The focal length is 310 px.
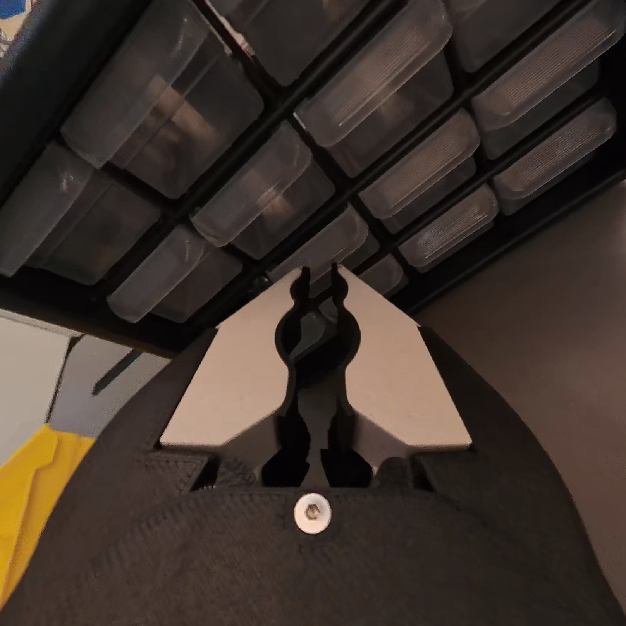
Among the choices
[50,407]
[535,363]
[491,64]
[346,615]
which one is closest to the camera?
[346,615]

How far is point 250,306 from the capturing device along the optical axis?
10.5cm

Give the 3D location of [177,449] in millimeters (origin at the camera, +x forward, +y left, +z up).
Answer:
(66, 28, -28)

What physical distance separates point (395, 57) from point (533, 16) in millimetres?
60

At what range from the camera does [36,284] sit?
0.13 m

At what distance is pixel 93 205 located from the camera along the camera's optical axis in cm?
11.6

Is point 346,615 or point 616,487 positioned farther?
point 616,487

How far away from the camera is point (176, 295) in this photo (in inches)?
6.31

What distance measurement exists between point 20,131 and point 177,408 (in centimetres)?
8.9

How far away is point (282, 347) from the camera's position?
0.315 feet

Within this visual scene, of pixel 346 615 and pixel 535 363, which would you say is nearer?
pixel 346 615

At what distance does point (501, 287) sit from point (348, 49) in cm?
15.7

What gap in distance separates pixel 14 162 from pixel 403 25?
126 mm

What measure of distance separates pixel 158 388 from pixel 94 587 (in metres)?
0.04

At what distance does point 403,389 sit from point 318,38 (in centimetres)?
11.1

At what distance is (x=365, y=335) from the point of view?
0.303 feet

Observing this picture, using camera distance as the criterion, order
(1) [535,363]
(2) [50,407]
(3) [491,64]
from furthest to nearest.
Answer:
(2) [50,407], (1) [535,363], (3) [491,64]

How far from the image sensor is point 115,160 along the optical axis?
0.11m

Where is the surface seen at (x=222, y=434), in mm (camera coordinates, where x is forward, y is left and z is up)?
(68, 19, -26)

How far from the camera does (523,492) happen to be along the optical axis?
0.186 feet

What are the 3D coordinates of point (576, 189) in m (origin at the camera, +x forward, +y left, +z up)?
(0.167, -0.148, 0.069)

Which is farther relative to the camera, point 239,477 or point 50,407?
point 50,407

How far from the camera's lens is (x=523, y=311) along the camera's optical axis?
17.8 cm
